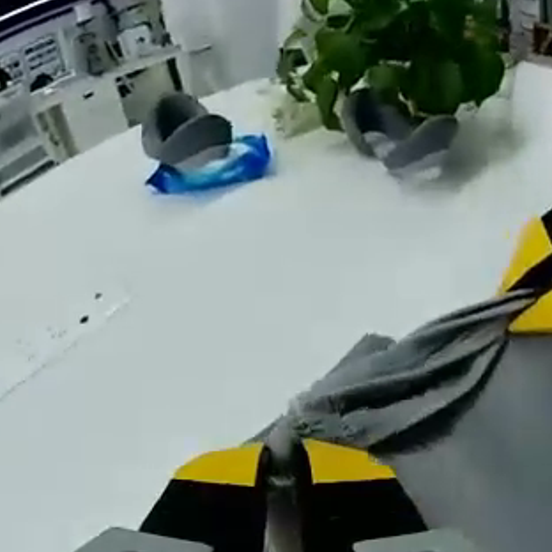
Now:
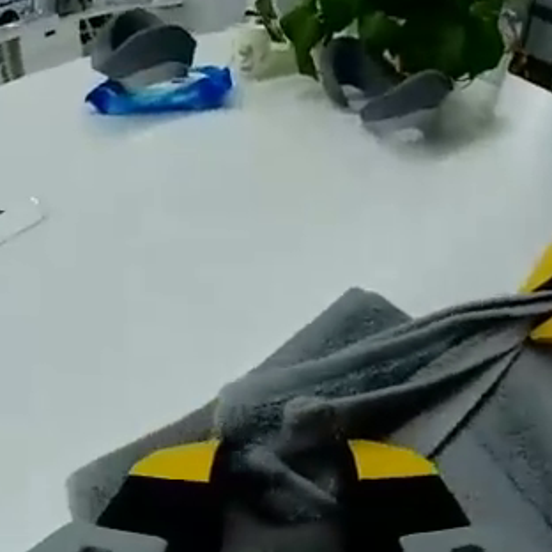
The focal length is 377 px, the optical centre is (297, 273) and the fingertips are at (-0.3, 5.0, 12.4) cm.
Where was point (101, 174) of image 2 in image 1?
[176, 255]
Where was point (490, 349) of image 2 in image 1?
[465, 350]
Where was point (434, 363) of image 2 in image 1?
[421, 370]
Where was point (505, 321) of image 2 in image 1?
[478, 324]
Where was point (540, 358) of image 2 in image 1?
[521, 347]
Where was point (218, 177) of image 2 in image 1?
[272, 247]
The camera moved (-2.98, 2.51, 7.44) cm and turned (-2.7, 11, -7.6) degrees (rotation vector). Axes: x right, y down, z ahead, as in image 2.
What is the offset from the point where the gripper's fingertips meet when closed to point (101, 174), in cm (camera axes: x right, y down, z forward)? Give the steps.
In image 1: (176, 255)
Lens distortion: too large to triangulate
Depth by eye: about 27.8 cm
Right of the camera: about -16.5 cm
Down from the camera: about -8.4 cm
Offset = (right, down, depth) - fingertips = (-16.5, -8.4, 27.8) - (-0.3, 5.0, 12.4) = (-16.2, -13.4, 15.4) cm
If I closed now, would that point be between the fingertips? no
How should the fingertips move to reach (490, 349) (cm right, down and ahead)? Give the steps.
In image 1: (465, 350)
Lens distortion: large, but it mostly cancels out here
Without the rotation = (465, 350) rotated by (2.7, -11, 7.6) degrees = (374, 343)
Parallax in x = 374 - 490 = -116 px
Pixels from centre = 374 - 297 = 77 px
Depth = (focal length * move right - pixels from centre * move ahead) / parallax = (377 * (-2.98) - 77 * 7.44) / (-116) = (-1123.46 - 572.88) / (-116) = -1696.34 / (-116) = 14.6 cm
Right of the camera: about 8.4 cm
Down from the camera: about 3.3 cm
Offset = (right, down, depth) - fingertips = (8.4, 3.3, 14.6) - (-0.3, 5.0, 12.4) = (8.7, -1.7, 2.2) cm
If I closed now, would that point be between the fingertips? no
